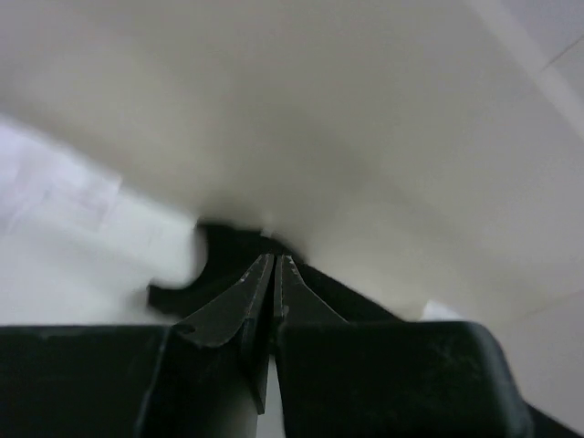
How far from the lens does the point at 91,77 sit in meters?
0.52

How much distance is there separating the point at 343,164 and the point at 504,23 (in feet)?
0.92

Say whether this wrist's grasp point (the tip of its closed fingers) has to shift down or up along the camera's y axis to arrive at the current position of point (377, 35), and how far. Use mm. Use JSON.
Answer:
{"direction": "up", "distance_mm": 263}

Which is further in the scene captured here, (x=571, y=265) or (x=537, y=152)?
(x=571, y=265)

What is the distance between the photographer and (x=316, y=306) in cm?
9.0

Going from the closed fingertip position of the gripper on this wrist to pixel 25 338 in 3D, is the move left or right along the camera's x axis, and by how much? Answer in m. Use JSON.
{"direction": "left", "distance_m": 0.020}

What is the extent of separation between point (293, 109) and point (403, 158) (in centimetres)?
19.9

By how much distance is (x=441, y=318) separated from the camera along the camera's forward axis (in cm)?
84.6

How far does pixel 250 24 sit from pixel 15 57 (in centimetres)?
35.0

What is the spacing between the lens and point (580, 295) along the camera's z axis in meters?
0.80

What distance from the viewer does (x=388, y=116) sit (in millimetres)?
535

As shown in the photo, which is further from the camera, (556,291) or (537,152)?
(556,291)

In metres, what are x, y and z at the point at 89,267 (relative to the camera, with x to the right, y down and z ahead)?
(-0.272, 0.061, 0.492)

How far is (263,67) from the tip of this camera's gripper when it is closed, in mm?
421

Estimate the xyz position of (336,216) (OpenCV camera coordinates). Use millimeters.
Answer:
(98, -14, 685)

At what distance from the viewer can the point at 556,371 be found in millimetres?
779

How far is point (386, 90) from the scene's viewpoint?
508 mm

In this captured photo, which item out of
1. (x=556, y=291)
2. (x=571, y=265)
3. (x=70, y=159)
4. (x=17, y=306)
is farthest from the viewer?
(x=556, y=291)

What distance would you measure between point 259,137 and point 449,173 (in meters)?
0.33

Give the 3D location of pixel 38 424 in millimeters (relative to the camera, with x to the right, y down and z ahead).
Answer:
(-20, 16, 29)

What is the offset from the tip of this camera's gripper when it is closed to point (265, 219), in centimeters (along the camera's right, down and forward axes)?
(-3.5, -2.6, 55.1)

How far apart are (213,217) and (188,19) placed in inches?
13.83

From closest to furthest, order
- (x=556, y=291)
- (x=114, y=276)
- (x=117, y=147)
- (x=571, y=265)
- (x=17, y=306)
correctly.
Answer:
(x=17, y=306), (x=114, y=276), (x=117, y=147), (x=571, y=265), (x=556, y=291)

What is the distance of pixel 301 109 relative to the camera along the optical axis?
53.6cm

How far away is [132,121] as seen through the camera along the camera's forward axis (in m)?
0.57

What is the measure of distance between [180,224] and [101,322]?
228 millimetres
